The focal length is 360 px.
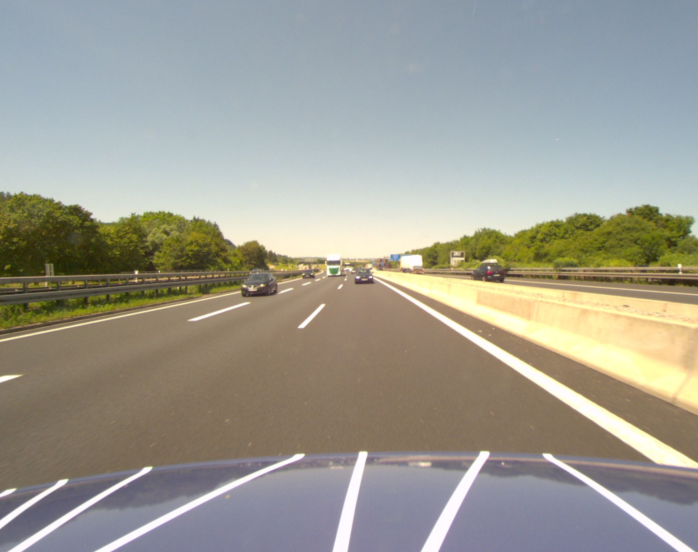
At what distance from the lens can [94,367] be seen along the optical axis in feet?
22.6

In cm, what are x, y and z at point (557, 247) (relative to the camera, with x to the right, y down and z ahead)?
(4383, -606, 7364)

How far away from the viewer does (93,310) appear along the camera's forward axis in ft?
48.6

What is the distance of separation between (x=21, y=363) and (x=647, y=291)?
80.0 ft

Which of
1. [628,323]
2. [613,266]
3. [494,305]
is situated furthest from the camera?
[613,266]

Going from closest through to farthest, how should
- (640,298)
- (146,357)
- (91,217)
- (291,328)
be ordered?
(146,357), (291,328), (640,298), (91,217)

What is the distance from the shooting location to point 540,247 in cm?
7498

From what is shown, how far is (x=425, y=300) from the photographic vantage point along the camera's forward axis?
1668cm

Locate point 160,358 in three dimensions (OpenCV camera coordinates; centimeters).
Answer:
(-373, 164, 733)

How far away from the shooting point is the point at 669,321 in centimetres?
647

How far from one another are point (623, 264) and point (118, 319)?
3207cm

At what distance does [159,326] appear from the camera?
1180 centimetres

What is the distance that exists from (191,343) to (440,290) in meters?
10.3

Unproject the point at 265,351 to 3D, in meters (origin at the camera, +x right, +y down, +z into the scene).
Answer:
(-1.71, 1.55, 7.50)

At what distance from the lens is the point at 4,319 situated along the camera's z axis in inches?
451

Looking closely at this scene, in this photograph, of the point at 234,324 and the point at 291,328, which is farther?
the point at 234,324

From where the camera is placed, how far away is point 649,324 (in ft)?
19.6

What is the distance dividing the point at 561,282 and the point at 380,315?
73.5ft

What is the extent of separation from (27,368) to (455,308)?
433 inches

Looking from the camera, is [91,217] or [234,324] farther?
[91,217]

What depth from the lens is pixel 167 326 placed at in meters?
11.6

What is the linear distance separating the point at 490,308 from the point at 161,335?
29.2ft
